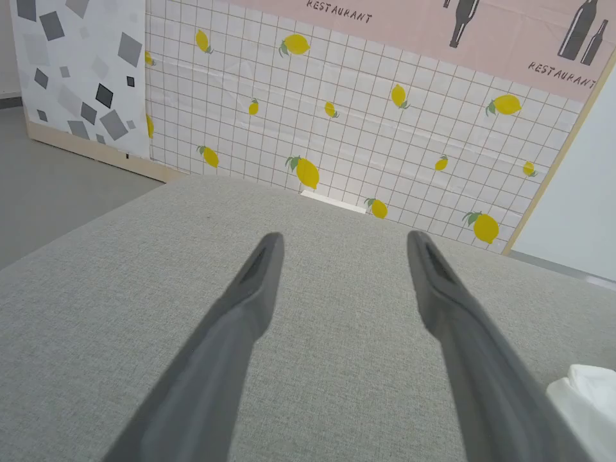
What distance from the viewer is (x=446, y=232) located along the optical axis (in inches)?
38.15

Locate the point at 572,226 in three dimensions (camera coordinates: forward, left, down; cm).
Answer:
(98.1, -90.2, -1.5)

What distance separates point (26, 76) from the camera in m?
1.11

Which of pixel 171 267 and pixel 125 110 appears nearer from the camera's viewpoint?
pixel 171 267

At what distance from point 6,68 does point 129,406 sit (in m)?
1.90

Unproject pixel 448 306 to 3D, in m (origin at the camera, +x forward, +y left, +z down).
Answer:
(0.077, -0.036, 0.019)

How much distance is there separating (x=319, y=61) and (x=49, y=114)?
3.399ft

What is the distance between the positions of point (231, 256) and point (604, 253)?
129.5 centimetres

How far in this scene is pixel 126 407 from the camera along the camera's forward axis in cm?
20.6

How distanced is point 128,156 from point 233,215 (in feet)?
3.16

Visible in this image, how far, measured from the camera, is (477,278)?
0.38m

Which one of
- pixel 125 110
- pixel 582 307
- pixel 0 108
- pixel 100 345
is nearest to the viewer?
pixel 100 345

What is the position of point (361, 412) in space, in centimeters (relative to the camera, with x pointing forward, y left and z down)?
(21.9, -3.8, 12.7)

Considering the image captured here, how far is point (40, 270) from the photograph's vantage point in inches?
11.77

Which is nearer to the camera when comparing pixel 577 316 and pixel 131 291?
pixel 131 291

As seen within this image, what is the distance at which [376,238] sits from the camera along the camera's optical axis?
1.370 ft

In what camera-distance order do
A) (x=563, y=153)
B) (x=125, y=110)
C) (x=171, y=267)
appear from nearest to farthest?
(x=171, y=267)
(x=563, y=153)
(x=125, y=110)

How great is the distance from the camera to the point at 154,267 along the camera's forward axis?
316mm

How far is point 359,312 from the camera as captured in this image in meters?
0.29

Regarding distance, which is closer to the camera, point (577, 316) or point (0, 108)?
point (577, 316)

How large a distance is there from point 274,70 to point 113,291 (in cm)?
79.2

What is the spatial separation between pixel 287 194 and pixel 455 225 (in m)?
0.67

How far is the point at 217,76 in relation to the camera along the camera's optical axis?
36.78 inches
